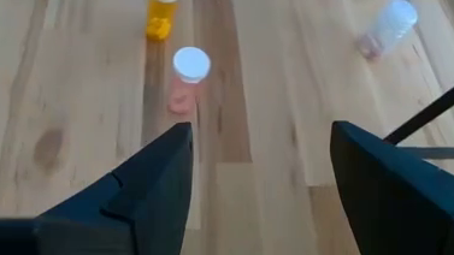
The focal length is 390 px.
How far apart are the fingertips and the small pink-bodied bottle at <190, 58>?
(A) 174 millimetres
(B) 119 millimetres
(A)

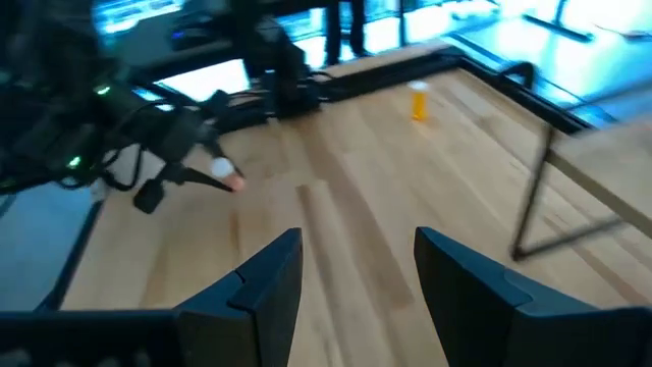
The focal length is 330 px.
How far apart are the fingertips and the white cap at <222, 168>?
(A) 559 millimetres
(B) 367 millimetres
(B)

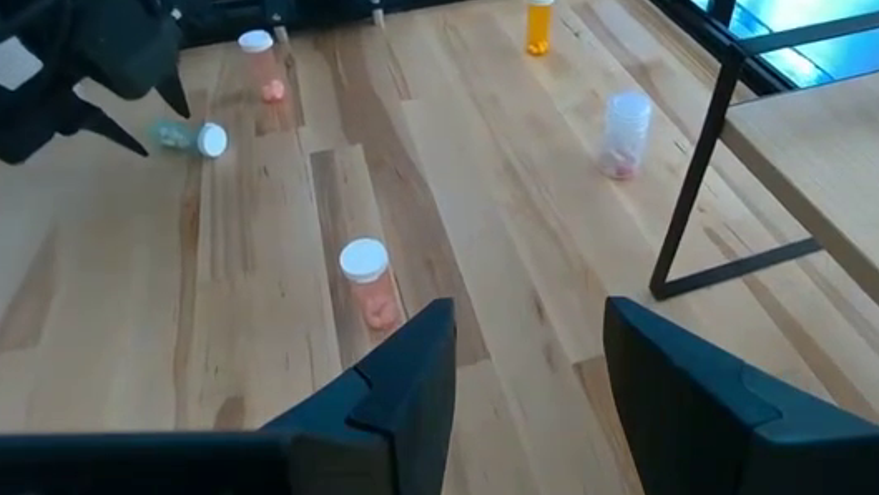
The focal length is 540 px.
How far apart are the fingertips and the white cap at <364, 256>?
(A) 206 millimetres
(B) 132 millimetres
(A)

